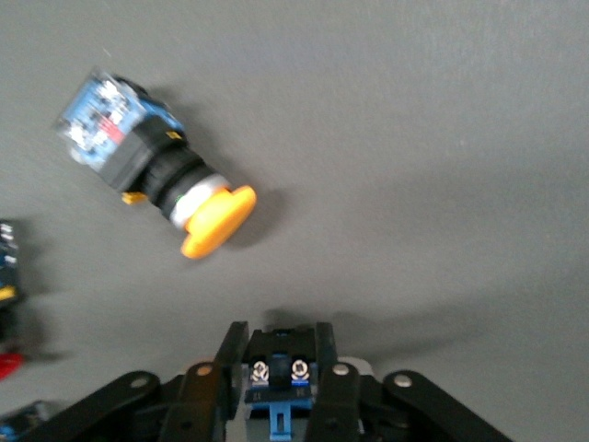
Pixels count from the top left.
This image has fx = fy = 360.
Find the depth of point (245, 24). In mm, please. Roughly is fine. 157 mm
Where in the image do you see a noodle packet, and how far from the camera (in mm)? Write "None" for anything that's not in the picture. None
